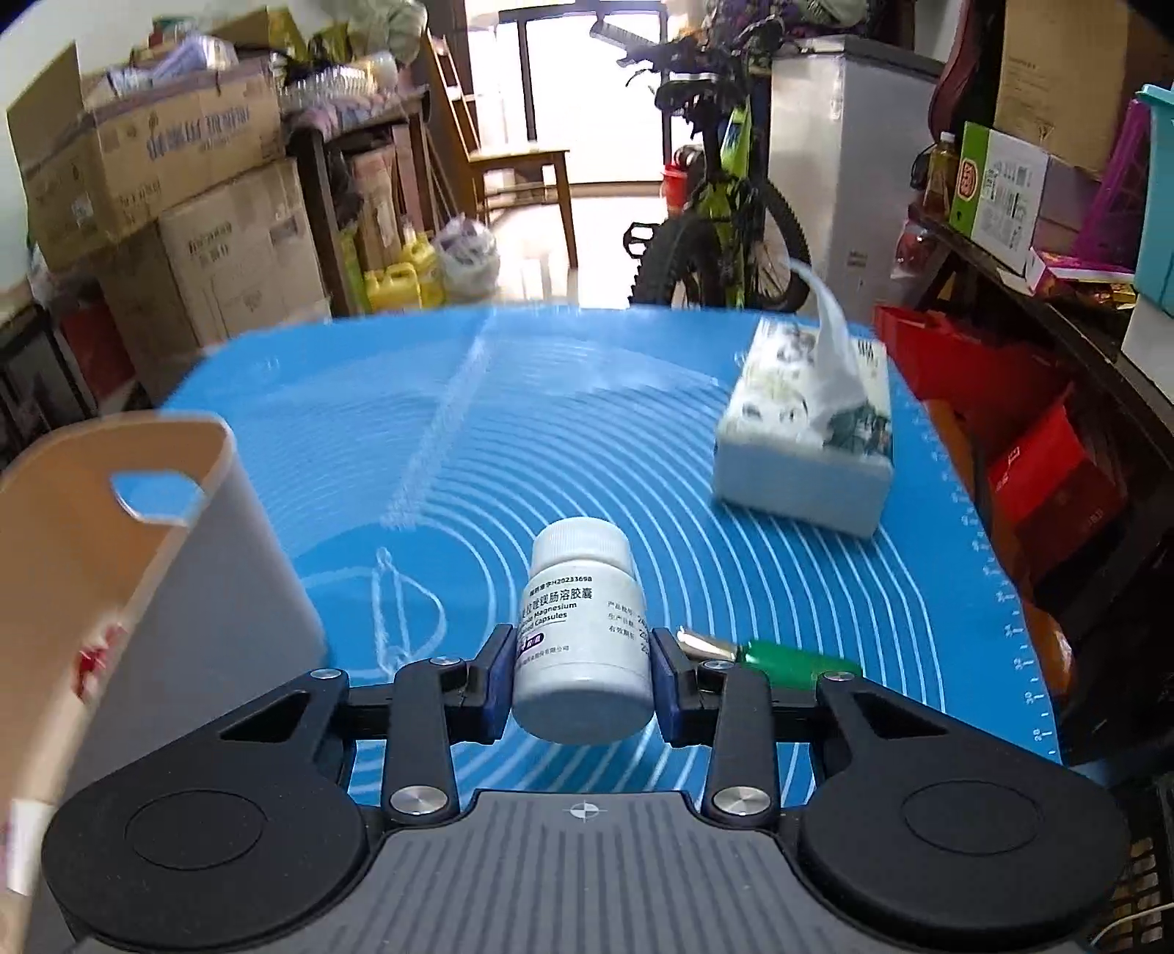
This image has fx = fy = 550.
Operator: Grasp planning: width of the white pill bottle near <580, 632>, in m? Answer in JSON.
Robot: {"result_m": 0.03}
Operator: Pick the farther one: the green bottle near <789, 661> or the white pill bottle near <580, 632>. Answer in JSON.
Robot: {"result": "green bottle"}
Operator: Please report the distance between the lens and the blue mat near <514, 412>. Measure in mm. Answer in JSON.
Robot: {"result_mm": 356}
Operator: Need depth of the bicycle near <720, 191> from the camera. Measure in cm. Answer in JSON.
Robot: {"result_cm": 74}
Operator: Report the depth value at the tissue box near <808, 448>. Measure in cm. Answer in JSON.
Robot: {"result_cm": 24}
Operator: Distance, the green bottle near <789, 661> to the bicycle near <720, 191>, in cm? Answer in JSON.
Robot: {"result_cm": 81}
